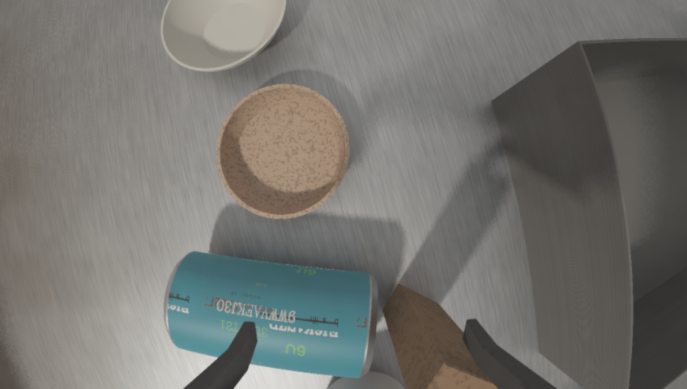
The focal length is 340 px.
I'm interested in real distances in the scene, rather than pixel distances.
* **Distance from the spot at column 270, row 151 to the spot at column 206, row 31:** 11.5 centimetres
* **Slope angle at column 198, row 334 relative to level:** 13°
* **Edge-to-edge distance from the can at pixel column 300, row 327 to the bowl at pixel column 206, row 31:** 11.7 centimetres
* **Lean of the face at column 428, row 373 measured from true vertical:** 0°
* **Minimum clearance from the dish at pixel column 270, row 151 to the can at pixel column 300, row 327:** 2.7 centimetres
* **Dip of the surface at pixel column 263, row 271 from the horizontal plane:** 68°
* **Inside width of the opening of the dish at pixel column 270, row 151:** 8.1 centimetres
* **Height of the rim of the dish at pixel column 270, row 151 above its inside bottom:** 2.0 centimetres
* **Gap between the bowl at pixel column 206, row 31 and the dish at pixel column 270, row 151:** 2.1 centimetres
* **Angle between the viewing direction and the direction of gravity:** 1°
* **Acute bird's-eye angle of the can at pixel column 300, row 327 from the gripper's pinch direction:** 5°
